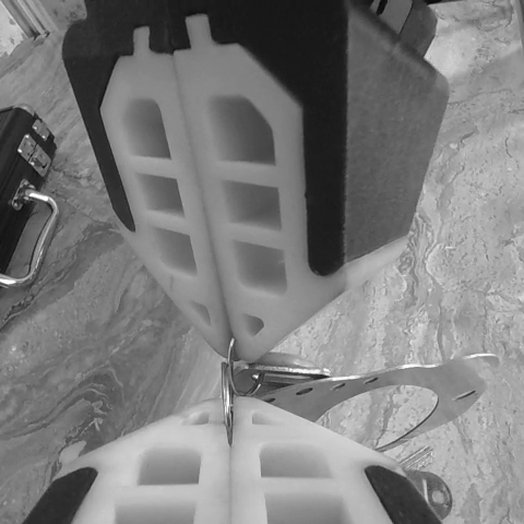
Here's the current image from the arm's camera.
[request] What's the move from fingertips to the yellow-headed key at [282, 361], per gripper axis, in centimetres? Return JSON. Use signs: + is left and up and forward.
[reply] {"left_cm": -1.4, "up_cm": 0.1, "forward_cm": 2.0}
